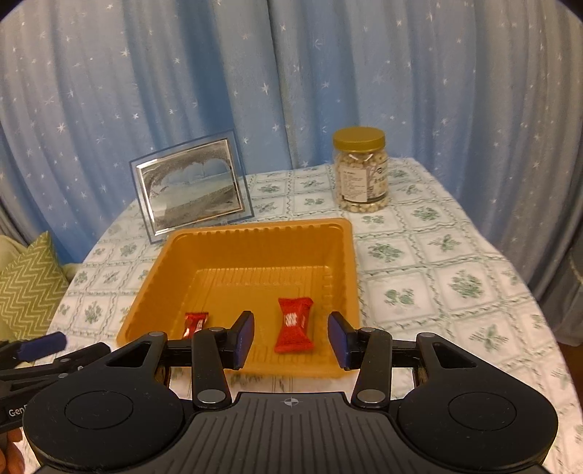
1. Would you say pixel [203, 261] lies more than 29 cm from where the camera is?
yes
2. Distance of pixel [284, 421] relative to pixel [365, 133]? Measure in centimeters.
47.0 cm
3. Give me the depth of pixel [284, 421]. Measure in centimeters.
4.9 cm
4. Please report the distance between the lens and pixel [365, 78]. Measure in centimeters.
56.3 cm
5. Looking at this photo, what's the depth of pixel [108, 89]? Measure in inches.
21.1 in
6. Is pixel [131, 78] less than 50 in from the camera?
yes
